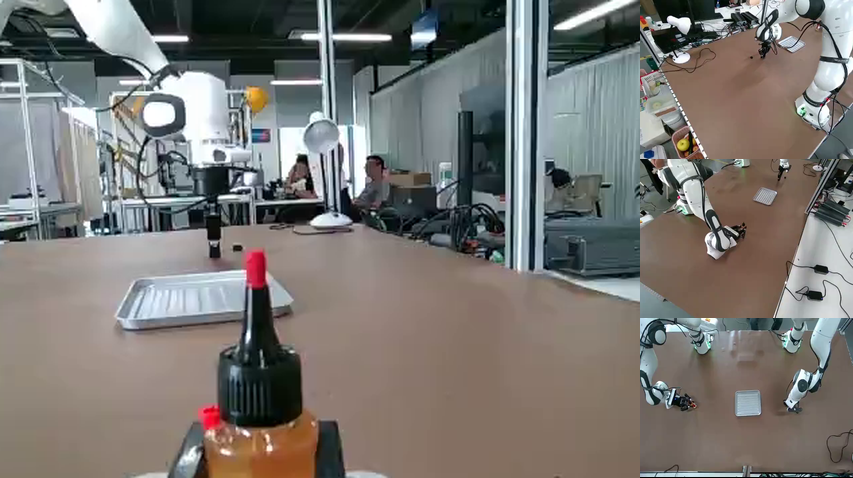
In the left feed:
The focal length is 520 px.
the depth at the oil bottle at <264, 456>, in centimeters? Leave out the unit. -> 11.9
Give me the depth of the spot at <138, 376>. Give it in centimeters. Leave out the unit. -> 40.7
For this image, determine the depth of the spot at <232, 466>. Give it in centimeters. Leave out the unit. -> 12.0
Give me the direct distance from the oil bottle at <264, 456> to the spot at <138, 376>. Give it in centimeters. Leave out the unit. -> 32.3
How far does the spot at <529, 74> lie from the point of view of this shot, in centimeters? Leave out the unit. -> 71.2
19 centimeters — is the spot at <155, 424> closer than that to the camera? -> No
